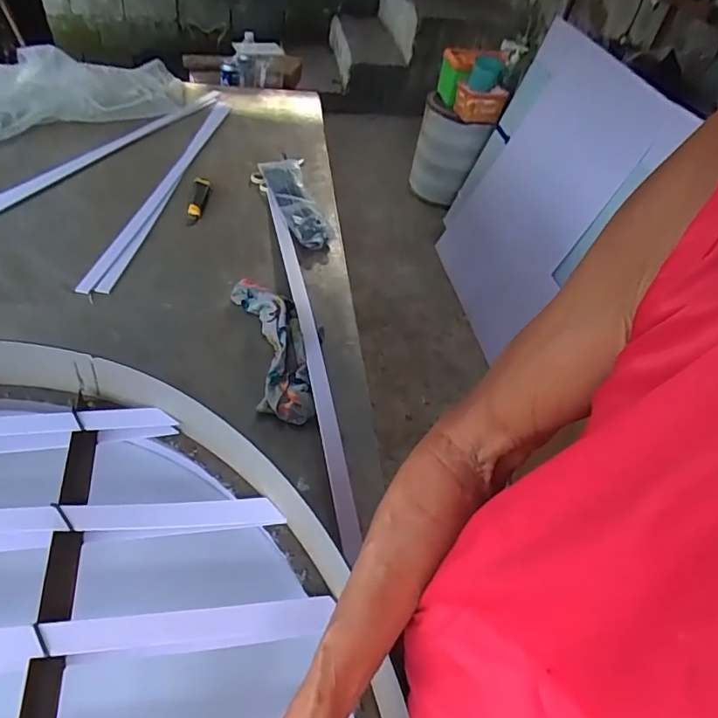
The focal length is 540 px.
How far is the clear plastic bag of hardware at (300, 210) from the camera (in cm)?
121.4
